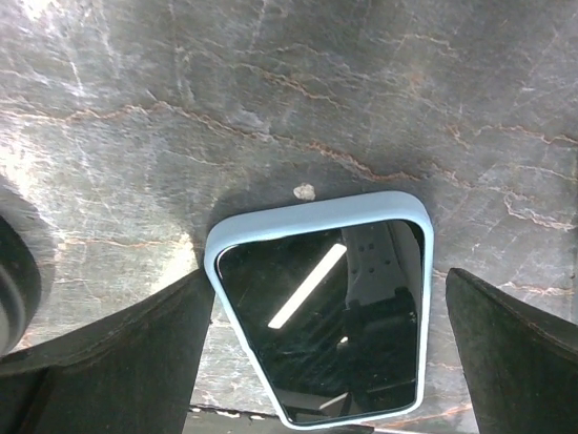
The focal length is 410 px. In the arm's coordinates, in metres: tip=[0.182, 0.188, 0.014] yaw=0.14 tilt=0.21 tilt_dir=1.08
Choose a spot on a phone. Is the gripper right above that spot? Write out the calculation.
Phone: pixel (321, 308)
Where the gripper would land: (329, 276)
Gap right in the image ~ -0.003 m
Gap up in the image ~ -0.013 m
Image right, in the arm's axes = (cos(yaw), sin(yaw)) = (cos(0.14), sin(0.14)) = (0.990, 0.140)
Image up, in the arm's axes = (-sin(yaw), cos(yaw)) = (-0.140, 0.990)
Move = gap right * image right + gap up * image up = -0.003 * (0.990, 0.140) + (-0.013) * (-0.140, 0.990) = (-0.001, -0.013) m
Goal = tip + move = (0.182, 0.188) + (-0.001, -0.013) = (0.181, 0.175) m
Length of the move = sqrt((-0.001)**2 + (-0.013)**2) = 0.013 m
Lined up (within 0.02 m)? 0.013 < 0.02, so yes
